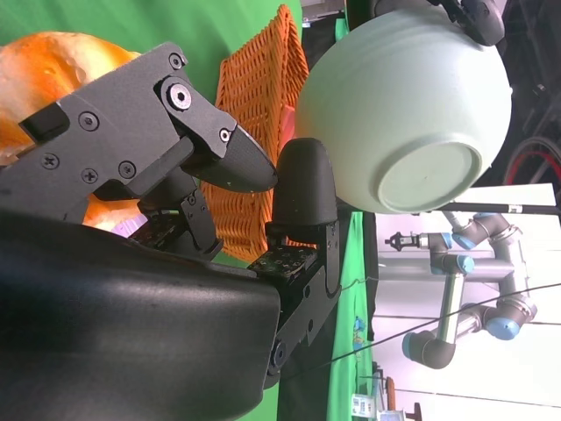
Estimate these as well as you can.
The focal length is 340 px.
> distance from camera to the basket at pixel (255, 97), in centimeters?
30.8
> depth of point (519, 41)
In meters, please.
4.235
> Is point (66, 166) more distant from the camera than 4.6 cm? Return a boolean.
true
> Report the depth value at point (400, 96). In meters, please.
0.267
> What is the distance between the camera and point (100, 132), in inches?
3.4
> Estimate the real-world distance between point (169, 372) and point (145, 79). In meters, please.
0.078
